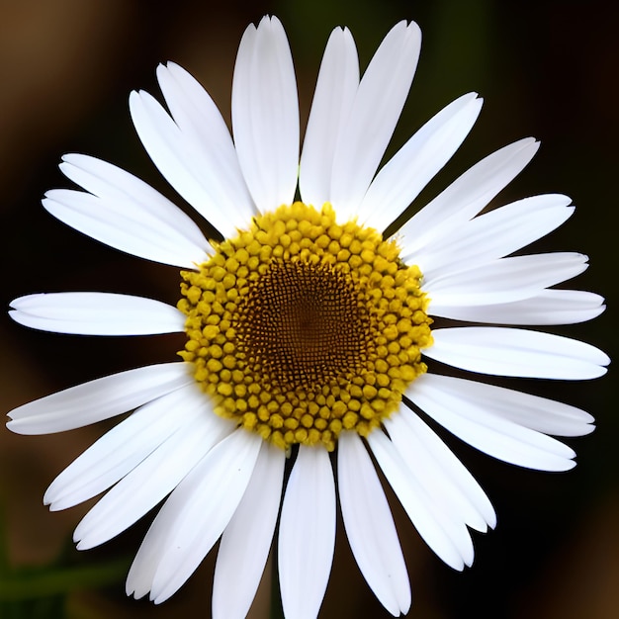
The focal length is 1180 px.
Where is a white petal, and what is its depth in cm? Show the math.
Position in the image: (373, 117)
Edge pixels: (337, 214), (412, 22)
Span in the image = √((412 − 337)² + (214 − 22)²) = 206 px
Real span ≈ 1.3 cm
Depth = focal length × real span ÷ span in the image = 1180 × 1.3 ÷ 206 = 7.4 cm
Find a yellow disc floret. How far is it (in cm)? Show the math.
Position in the image: (305, 326)
Edge pixels: (180, 309), (431, 342)
Span in the image = √((431 − 180)² + (342 − 309)²) = 253 px
Real span ≈ 1.6 cm
Depth = focal length × real span ÷ span in the image = 1180 × 1.6 ÷ 253 = 7.5 cm
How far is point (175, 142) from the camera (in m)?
0.07
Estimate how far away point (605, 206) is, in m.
0.09
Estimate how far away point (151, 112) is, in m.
0.07
